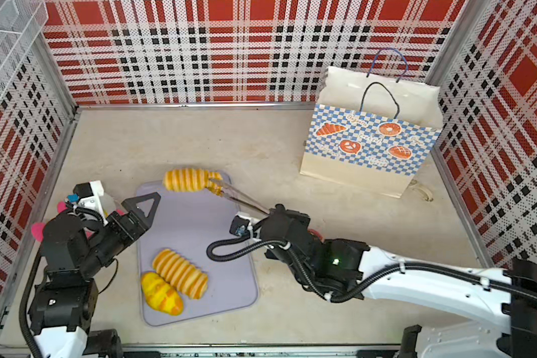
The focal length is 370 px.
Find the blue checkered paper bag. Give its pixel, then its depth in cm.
(372, 129), 86.5 cm
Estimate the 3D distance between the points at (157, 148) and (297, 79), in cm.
51.0
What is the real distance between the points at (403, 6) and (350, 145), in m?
0.420
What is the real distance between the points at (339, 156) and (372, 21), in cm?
40.4
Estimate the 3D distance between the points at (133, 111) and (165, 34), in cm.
31.3
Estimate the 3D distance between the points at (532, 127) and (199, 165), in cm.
80.8
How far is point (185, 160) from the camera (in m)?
1.108
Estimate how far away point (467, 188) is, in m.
1.040
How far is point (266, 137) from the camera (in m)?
1.165
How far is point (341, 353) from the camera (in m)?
0.782
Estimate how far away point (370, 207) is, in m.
0.982
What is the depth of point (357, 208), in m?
0.992
